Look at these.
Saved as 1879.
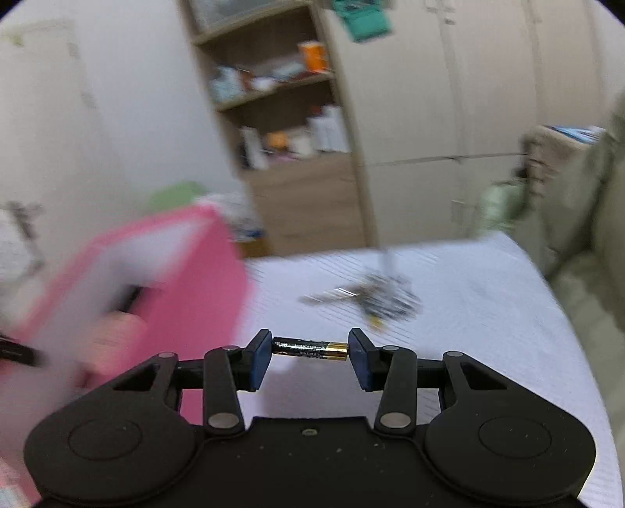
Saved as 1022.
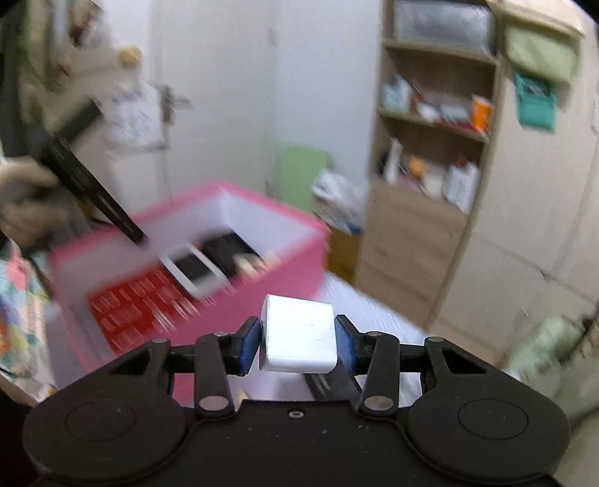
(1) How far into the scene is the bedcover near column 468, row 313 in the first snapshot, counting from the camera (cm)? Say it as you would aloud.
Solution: twenty-two centimetres
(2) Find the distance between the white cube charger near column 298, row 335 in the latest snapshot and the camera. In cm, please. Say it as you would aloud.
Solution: twelve centimetres
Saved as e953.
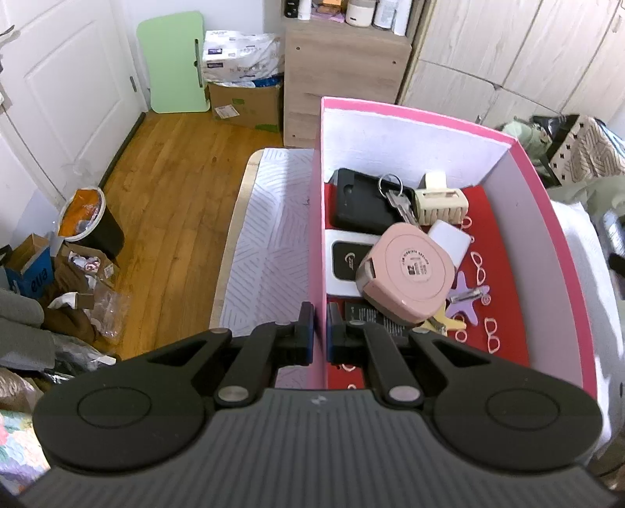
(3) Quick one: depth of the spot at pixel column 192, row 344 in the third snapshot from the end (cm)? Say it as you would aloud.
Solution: twenty centimetres
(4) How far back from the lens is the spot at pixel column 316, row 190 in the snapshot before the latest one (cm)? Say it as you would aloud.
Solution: one hundred forty centimetres
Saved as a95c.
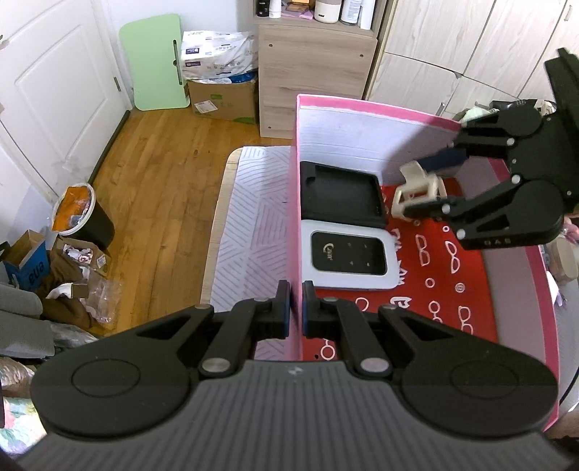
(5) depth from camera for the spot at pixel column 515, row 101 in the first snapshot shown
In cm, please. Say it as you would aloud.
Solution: sixty-nine centimetres
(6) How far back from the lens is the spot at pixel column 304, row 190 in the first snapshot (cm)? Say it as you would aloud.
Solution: one hundred eight centimetres
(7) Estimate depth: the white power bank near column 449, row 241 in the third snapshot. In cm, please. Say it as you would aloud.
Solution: twenty-six centimetres
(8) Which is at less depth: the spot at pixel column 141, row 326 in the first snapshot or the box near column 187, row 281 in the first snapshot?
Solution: the spot at pixel column 141, row 326 in the first snapshot
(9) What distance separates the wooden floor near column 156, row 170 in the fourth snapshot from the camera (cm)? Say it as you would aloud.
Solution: one hundred thirteen centimetres
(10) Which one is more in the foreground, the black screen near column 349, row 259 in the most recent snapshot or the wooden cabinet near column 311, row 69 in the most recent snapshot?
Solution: the black screen
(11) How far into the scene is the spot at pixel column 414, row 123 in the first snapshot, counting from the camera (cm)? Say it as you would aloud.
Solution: eighty-three centimetres
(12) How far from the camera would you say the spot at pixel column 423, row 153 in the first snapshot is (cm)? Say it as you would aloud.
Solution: eighty-nine centimetres
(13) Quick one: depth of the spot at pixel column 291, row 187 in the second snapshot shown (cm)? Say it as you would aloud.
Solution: one hundred seventy-nine centimetres
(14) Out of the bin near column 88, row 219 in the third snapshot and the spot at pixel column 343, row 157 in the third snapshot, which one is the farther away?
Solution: the bin near column 88, row 219 in the third snapshot
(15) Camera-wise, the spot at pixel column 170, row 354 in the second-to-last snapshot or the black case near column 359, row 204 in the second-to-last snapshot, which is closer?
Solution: the spot at pixel column 170, row 354 in the second-to-last snapshot
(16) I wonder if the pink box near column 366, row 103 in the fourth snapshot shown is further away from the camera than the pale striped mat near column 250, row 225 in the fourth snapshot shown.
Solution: no
